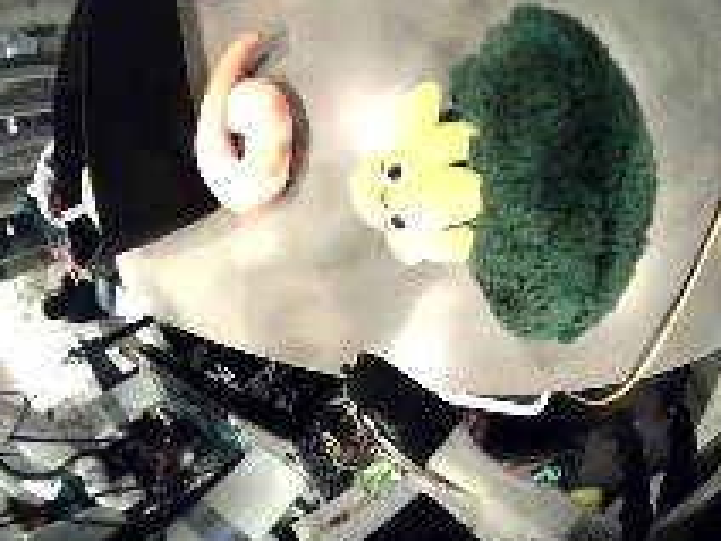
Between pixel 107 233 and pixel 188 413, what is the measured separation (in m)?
0.520

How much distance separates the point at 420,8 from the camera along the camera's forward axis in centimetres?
12.0

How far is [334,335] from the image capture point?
0.267 m

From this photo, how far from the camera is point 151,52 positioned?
0.536 feet

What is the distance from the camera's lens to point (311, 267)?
0.805ft

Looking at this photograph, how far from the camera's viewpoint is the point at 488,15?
0.107 meters

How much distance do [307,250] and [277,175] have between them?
79 mm

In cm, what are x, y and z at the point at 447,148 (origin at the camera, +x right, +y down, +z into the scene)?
(4.4, -5.8, 11.3)

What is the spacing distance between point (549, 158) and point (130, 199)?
297 millimetres

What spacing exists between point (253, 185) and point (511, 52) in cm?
19.0

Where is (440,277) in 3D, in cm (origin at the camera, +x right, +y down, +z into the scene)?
(6.2, 0.6, 19.7)

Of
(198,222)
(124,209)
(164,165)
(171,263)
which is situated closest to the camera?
(124,209)

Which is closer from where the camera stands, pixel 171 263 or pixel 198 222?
pixel 198 222

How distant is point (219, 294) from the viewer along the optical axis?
33.7cm

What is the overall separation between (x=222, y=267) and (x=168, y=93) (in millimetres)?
228

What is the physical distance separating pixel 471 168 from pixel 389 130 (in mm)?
84

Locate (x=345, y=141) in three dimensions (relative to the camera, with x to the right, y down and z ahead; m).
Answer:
(-0.011, -0.100, 0.183)

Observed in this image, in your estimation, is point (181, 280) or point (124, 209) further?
point (181, 280)

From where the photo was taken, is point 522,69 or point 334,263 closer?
point 522,69

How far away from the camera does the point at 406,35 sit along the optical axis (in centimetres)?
13.3

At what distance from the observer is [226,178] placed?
0.668 feet

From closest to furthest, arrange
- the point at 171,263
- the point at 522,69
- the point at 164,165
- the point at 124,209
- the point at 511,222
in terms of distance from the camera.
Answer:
1. the point at 522,69
2. the point at 511,222
3. the point at 124,209
4. the point at 164,165
5. the point at 171,263

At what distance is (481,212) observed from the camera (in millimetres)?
113
